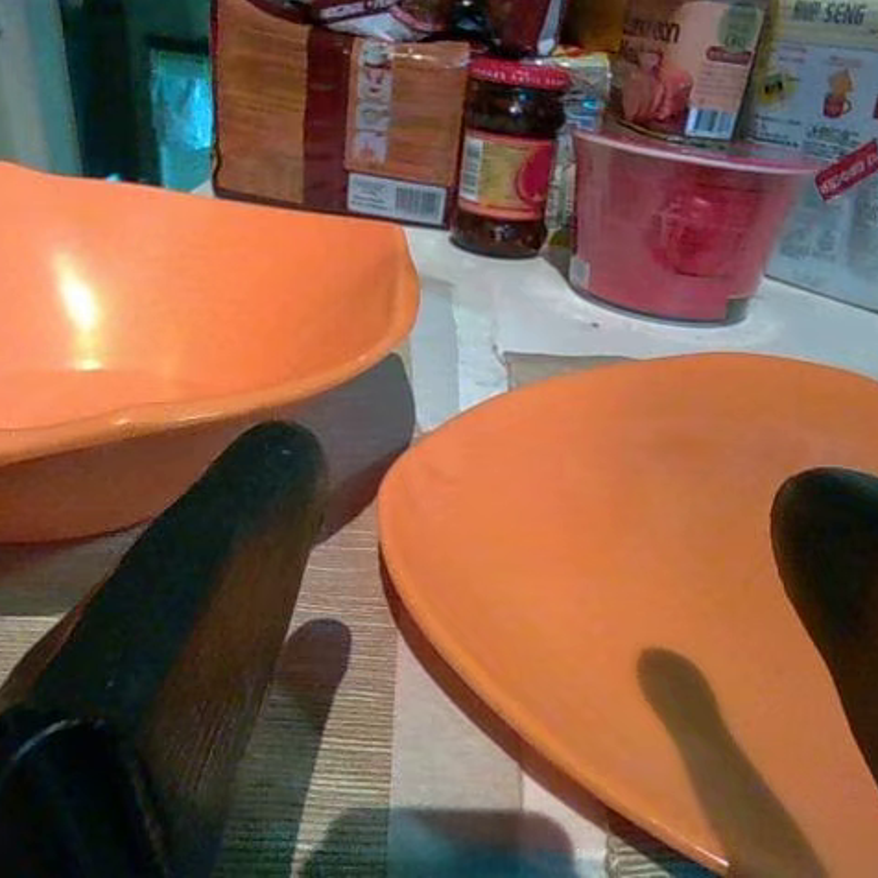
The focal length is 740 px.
Swinging the camera to the left, is the bowl located at (679, 222) lost from view earlier or later than the middle of the current shot? Answer: Earlier
For a grab at the centre of this view, which way should the robot correct to get the orange plate located at (576, 546), left or right? Answer: Right
